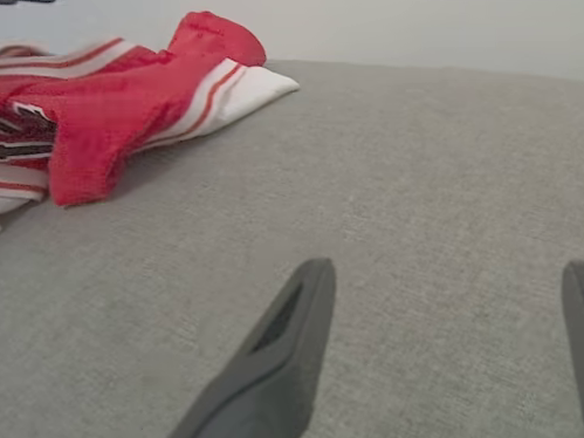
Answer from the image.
distance from camera to the surface at <402, 340>?
~18.8 centimetres
As seen in the photo, which lies farther from the camera: the surface at <506, 25> or the surface at <496, 141>?
the surface at <506, 25>
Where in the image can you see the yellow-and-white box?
This image doesn't seem to have a yellow-and-white box in it.
Any garment in view? Return a boolean.
true
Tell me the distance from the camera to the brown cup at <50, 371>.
I'd need a view that shows the brown cup, and this one doesn't.
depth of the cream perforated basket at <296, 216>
I can't see the cream perforated basket here.
